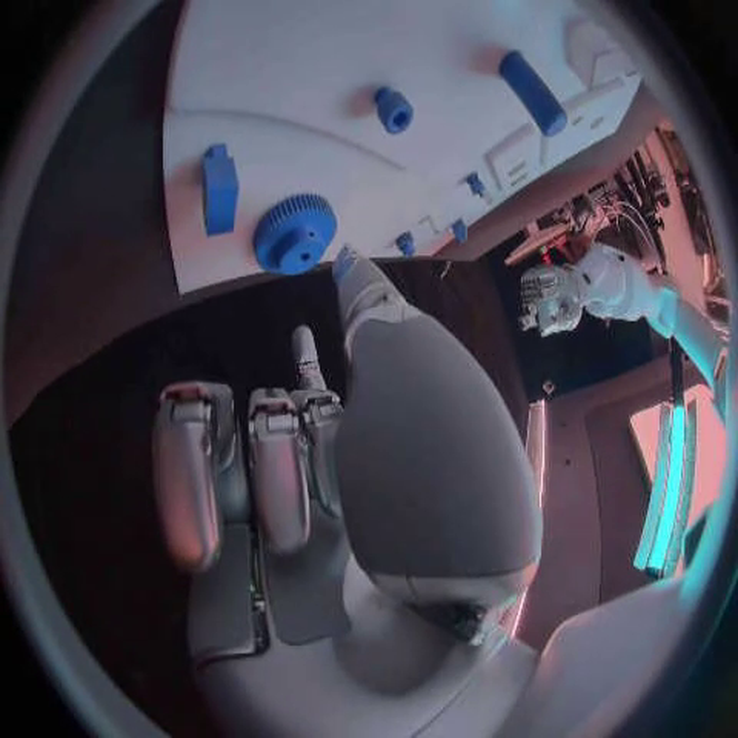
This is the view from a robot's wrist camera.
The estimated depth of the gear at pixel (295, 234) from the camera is 0.116 m.
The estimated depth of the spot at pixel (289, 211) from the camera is 0.104 m.
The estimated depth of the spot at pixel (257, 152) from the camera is 0.063 m.
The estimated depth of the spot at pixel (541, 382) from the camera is 2.054 m.
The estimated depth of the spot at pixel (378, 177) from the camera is 0.120 m.
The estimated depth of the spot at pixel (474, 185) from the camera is 0.159 m.
